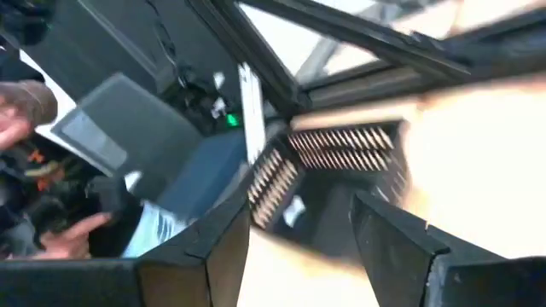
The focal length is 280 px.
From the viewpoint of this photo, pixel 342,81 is 37 cm away.
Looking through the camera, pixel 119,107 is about 146 cm away.
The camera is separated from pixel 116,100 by 147 cm.
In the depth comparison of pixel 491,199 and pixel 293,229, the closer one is pixel 491,199.
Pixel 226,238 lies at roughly 7 cm from the camera.
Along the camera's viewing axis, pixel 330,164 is 28 cm out.
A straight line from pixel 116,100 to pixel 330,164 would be 153 cm long.
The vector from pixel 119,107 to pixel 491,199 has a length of 165 cm.
